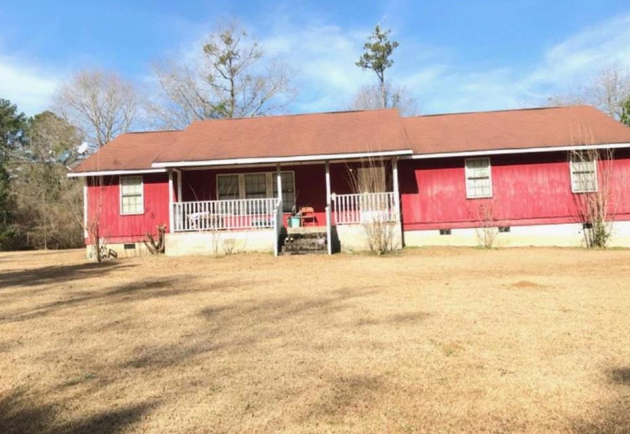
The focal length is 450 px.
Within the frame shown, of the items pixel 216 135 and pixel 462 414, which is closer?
pixel 462 414

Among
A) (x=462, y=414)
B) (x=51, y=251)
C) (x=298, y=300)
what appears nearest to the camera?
(x=462, y=414)

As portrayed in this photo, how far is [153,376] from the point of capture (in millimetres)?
3992

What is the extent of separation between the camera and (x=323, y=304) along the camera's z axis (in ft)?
21.9

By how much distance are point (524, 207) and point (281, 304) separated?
11.4 metres

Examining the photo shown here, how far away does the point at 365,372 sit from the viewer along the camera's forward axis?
3884mm

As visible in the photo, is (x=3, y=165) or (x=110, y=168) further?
(x=3, y=165)

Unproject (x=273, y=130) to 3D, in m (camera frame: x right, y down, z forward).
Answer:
(-1.62, -3.40, 17.64)

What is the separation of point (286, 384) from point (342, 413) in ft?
2.23

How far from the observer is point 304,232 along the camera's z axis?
14147mm

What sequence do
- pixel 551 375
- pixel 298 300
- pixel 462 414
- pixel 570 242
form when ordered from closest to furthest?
1. pixel 462 414
2. pixel 551 375
3. pixel 298 300
4. pixel 570 242

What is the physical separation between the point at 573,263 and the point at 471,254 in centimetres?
278

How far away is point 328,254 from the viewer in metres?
13.2

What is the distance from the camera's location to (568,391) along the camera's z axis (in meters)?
3.39

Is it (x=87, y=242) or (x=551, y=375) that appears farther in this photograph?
(x=87, y=242)

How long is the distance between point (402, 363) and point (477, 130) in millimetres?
14236

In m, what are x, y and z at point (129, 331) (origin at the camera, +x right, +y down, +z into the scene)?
(-2.24, 1.38, 5.48)

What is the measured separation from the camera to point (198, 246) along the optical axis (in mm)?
14385

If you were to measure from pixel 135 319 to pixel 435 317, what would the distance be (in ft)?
12.9

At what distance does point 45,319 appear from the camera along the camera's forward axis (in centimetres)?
618

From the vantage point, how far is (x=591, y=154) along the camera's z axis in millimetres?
14253

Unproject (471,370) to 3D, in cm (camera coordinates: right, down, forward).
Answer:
(137, 133, 387)

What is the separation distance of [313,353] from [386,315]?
1659mm
